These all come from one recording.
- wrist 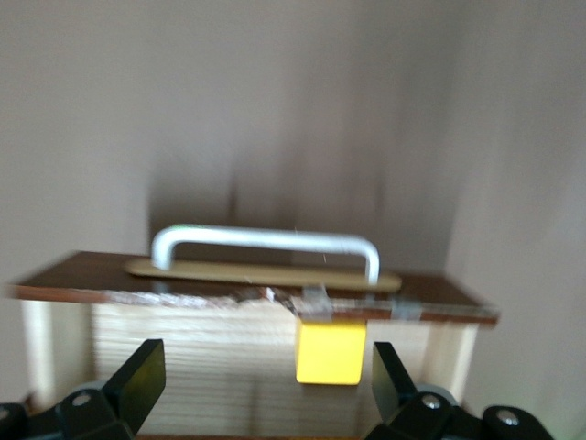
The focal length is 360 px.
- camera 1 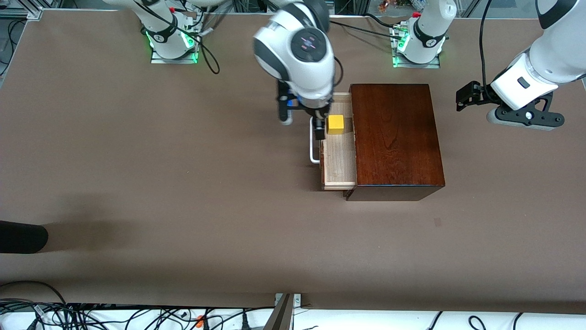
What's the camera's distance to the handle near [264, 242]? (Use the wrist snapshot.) about 27.9 cm
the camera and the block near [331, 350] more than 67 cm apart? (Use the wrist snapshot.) no
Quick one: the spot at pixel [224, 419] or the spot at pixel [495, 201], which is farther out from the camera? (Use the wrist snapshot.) the spot at pixel [495, 201]
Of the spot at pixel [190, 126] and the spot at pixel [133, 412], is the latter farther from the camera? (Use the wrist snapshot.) no
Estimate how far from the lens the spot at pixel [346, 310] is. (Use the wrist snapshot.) about 25.2 cm
